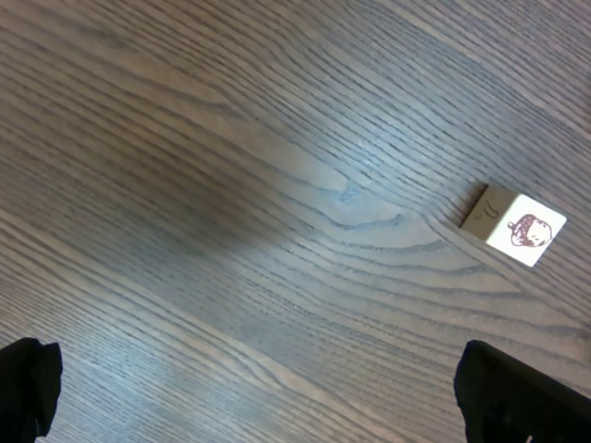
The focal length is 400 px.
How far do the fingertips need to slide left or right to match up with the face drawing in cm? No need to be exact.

Probably 15 centimeters right.

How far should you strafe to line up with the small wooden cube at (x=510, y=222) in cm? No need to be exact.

Something like 14 centimeters right.

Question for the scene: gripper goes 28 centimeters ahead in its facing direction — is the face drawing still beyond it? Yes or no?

no

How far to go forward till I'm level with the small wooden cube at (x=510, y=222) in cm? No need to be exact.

12 centimeters or so.

